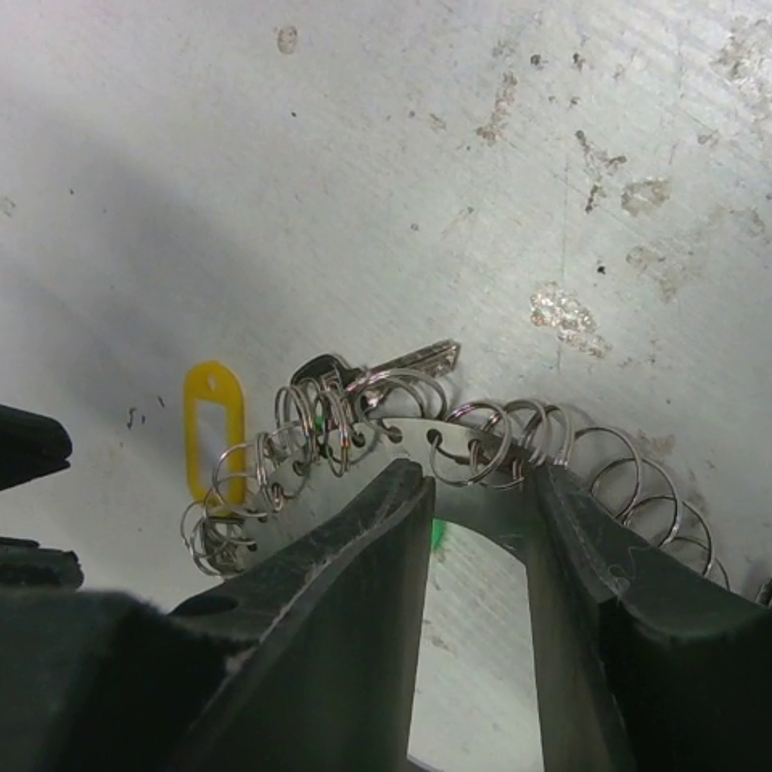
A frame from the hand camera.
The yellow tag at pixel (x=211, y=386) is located 104 mm from the end effector's fingertips.
